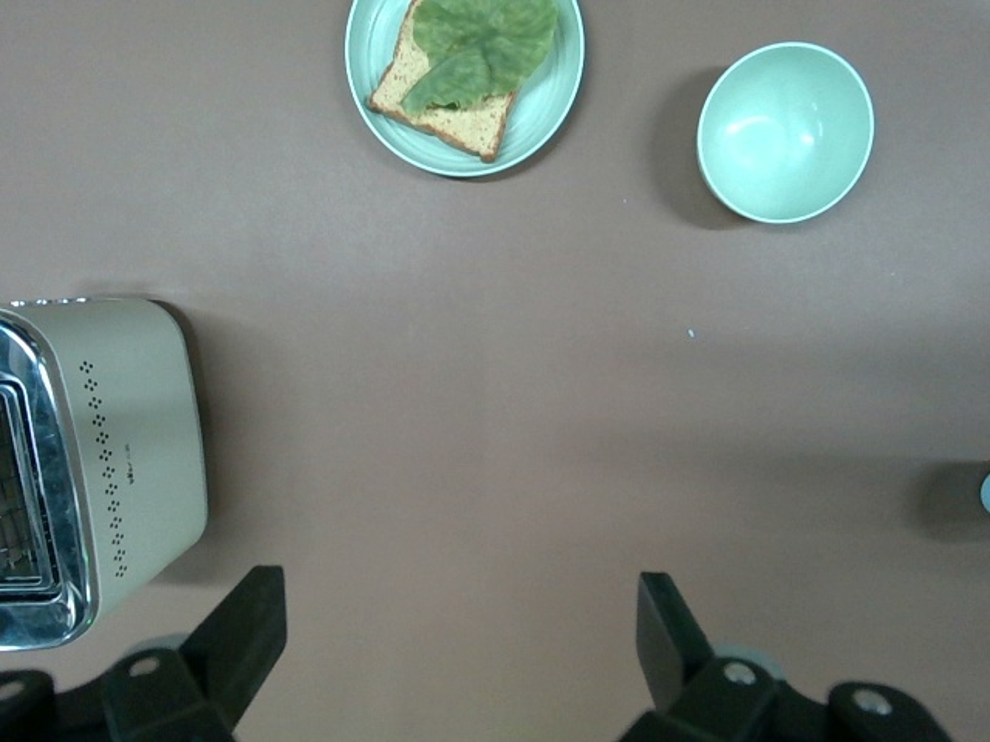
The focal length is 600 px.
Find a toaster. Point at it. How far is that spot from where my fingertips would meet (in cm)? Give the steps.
Where the fingertips would meet: at (462, 604), depth ≈ 16.4 cm
Toaster: at (101, 444), depth ≈ 43.7 cm
Ahead = object depth - fingertip depth = 43.7 - 16.4 = 27.3 cm
Right of the fingertips ≈ -28.3 cm
Down from the fingertips ≈ -1.3 cm
Total distance = √(ahead² + right² + down²) = √(27.3² + (-28.3)² + (-1.3)²) = 39.3 cm
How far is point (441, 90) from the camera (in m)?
0.485
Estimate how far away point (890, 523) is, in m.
0.568
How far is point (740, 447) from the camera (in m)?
0.562
